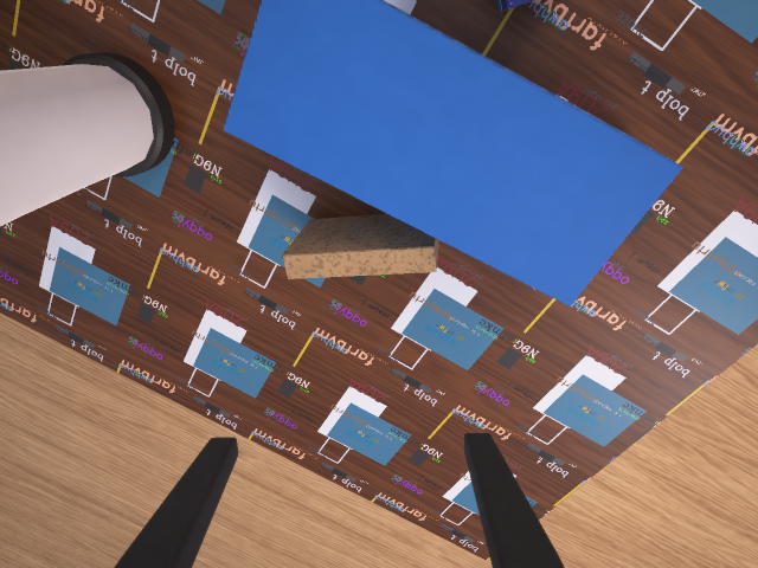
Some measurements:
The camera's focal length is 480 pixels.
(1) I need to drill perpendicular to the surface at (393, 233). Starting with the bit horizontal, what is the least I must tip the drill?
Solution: 0°
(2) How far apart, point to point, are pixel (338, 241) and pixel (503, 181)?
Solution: 4.9in
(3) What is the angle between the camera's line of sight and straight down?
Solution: 29°
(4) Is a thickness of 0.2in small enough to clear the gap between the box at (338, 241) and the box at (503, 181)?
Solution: yes
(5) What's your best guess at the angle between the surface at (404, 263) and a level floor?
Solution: 0°
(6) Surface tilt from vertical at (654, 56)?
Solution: 90°
